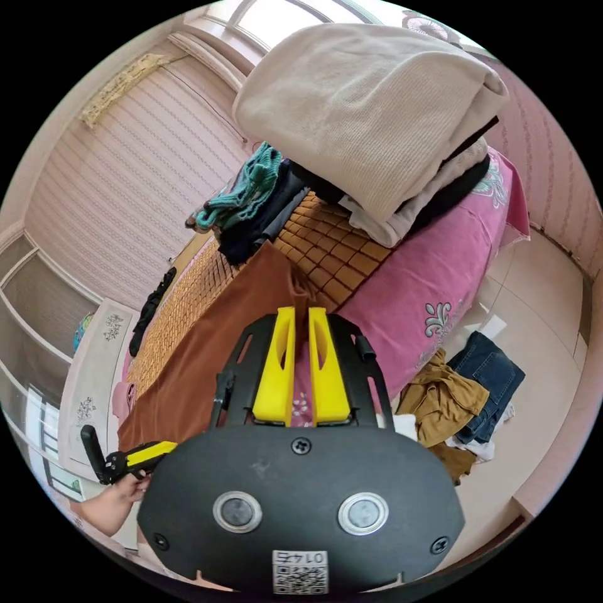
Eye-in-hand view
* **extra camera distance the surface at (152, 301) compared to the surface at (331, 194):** 774 millimeters
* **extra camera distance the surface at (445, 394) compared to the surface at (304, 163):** 225 millimeters
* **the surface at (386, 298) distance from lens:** 164 millimeters
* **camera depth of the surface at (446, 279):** 145 millimeters
